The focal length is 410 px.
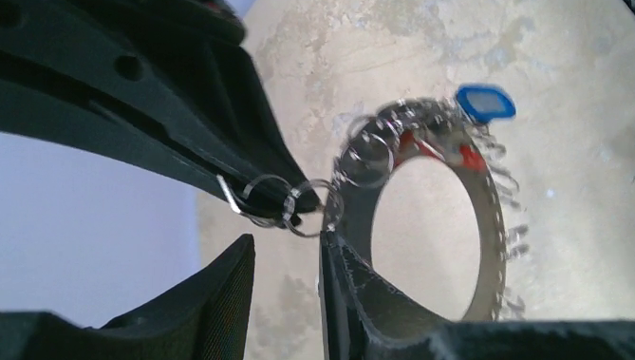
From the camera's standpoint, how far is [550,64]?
12.10 inches

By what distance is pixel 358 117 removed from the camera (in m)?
0.466

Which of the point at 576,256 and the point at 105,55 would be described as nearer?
the point at 105,55

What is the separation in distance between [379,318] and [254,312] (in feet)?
1.784

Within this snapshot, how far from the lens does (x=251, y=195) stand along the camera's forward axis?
0.146 meters

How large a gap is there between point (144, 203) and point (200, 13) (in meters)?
0.707

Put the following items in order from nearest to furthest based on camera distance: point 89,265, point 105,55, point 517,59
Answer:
point 105,55 → point 517,59 → point 89,265

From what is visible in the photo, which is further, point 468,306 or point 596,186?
point 468,306

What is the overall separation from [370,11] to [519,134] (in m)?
0.244

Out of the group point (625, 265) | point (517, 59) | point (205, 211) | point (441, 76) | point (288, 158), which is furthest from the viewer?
point (205, 211)

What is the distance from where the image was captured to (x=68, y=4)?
0.362 feet

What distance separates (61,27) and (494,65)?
1.066 ft

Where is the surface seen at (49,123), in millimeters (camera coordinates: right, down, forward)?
(-86, -18, 128)

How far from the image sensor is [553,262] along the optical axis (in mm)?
288

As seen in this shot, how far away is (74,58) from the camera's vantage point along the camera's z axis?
0.388ft

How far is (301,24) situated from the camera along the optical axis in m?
0.590

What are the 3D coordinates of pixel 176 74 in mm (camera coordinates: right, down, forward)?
(-52, -39, 150)

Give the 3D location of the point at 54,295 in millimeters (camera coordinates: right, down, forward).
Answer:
(-412, 181, 632)

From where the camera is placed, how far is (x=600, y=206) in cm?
27.0

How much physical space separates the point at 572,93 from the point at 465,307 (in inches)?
7.20

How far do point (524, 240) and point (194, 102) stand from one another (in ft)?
0.874

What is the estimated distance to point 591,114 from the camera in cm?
28.1

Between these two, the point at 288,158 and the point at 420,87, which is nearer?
the point at 288,158
